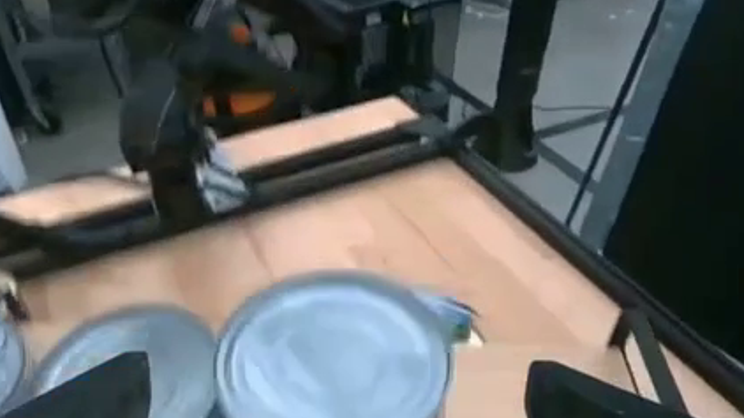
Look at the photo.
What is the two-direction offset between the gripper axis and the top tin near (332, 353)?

Move 4 mm right and 41 mm down.

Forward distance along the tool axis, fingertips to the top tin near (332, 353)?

Looks like 86 mm.

